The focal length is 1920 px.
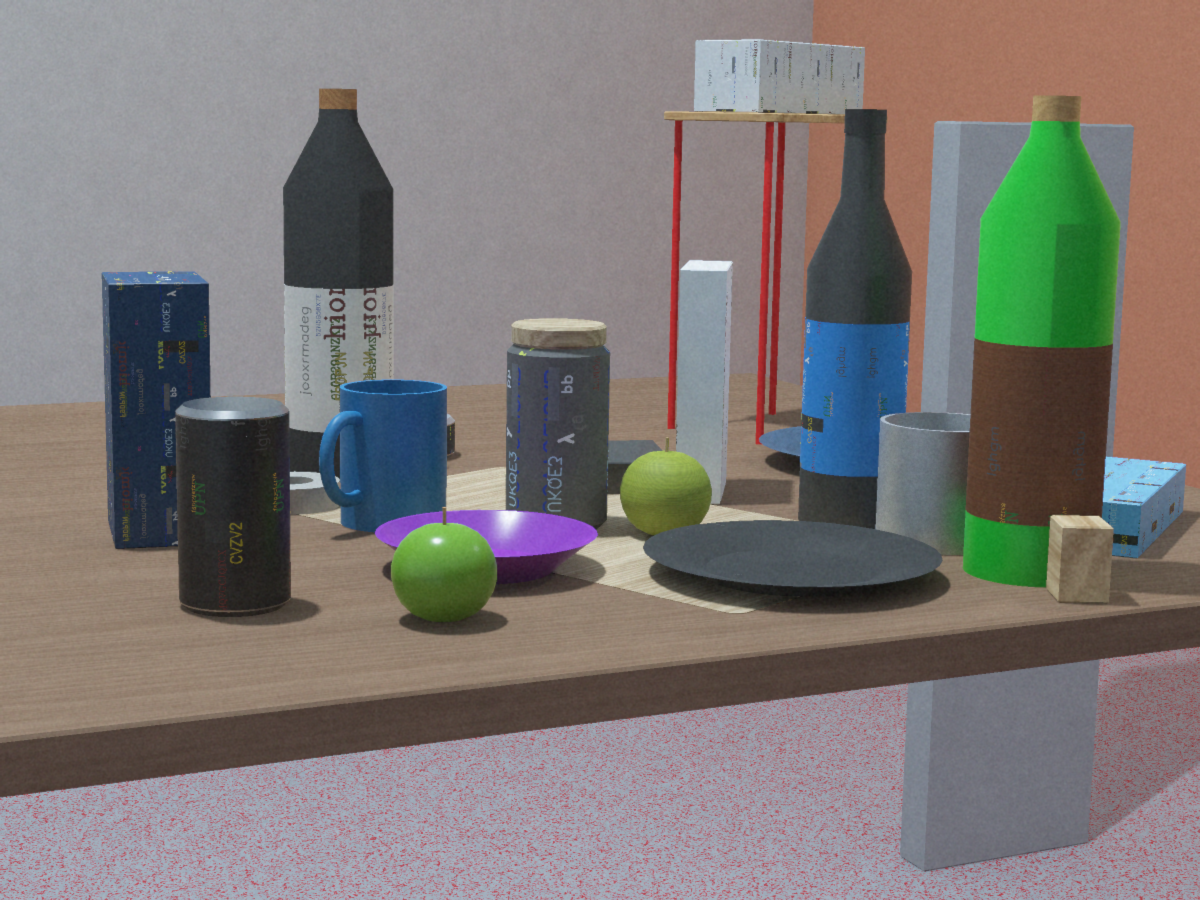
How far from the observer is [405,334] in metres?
4.801

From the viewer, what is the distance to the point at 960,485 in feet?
4.298

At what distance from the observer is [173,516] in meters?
1.299

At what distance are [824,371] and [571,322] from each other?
7.30 inches

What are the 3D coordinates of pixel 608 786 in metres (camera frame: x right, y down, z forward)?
(0.016, 0.627, 3.577)

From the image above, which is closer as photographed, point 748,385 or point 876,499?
point 876,499

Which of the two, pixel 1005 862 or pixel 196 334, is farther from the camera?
pixel 1005 862

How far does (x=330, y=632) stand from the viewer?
109.5 cm

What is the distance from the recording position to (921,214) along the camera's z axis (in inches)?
211.20

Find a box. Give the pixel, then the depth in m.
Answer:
(777,77), 1.724 m

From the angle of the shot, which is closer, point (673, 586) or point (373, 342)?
point (673, 586)

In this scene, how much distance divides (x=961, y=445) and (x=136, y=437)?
556 millimetres

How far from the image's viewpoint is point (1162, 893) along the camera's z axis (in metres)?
3.124

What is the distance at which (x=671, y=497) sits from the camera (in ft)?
4.358

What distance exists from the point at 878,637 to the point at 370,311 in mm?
588

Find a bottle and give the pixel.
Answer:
[334, 274]

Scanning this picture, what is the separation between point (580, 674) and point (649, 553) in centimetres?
22.0

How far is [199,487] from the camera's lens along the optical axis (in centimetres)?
111.0

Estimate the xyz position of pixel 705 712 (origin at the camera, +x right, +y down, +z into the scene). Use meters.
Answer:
(0.222, 0.552, 4.034)
